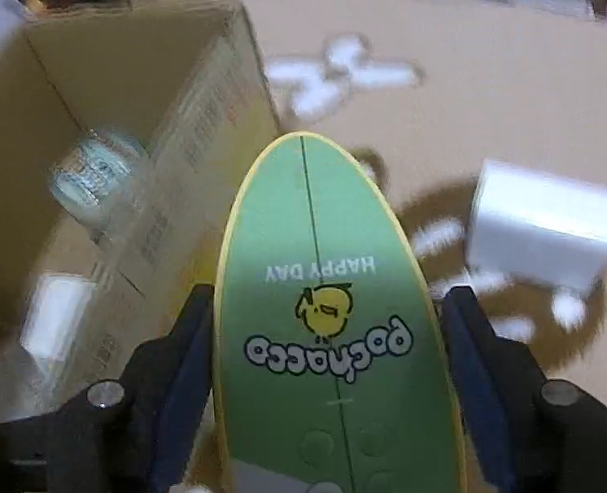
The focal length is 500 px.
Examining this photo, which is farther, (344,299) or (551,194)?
(551,194)

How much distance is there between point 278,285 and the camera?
0.119 m

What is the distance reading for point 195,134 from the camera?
16.4cm

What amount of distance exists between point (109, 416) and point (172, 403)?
0.013 meters

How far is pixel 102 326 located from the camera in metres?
0.129

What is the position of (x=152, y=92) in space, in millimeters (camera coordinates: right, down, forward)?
(-80, -78, 245)

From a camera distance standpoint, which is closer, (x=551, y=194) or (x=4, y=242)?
(x=551, y=194)

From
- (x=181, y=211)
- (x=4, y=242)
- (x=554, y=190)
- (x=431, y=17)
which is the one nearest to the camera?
(x=181, y=211)

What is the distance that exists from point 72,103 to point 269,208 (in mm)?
204

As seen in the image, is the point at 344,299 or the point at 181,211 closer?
the point at 344,299

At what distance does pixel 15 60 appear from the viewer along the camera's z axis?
227 millimetres

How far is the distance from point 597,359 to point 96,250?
10.36 inches

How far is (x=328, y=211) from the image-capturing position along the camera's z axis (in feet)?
0.413

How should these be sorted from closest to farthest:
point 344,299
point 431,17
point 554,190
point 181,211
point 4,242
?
point 344,299 → point 181,211 → point 554,190 → point 4,242 → point 431,17

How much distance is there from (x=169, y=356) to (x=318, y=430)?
38mm

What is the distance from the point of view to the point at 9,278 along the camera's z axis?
0.251 meters

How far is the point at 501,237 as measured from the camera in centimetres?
20.0

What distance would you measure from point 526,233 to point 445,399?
0.349 ft

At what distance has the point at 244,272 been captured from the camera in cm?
12.0

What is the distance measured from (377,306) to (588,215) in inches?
4.63

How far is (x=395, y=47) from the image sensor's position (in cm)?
33.6

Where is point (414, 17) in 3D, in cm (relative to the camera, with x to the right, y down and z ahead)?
(8.8, -18.0, 36.0)

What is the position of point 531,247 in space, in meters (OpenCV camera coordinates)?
(0.095, 0.003, 0.196)
